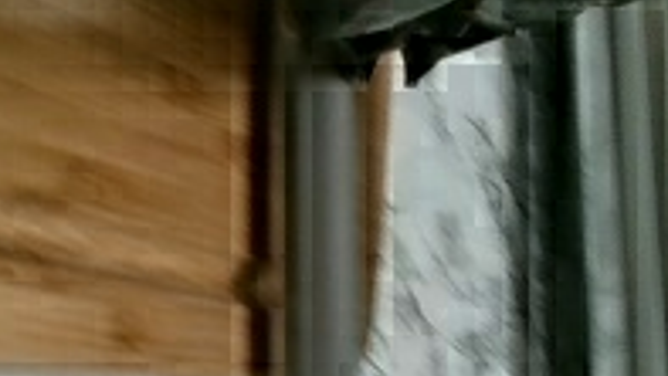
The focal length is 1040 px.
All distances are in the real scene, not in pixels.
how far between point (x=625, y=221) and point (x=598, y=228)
Looks like 9 mm.
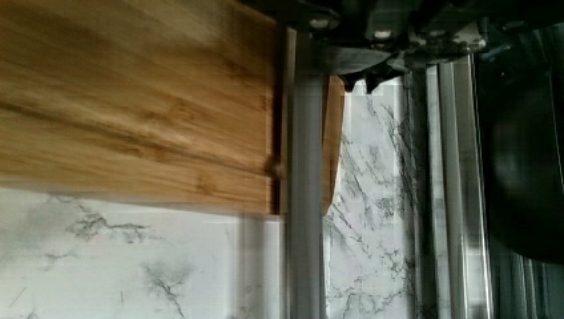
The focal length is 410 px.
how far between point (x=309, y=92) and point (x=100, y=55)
Looks like 77 mm.
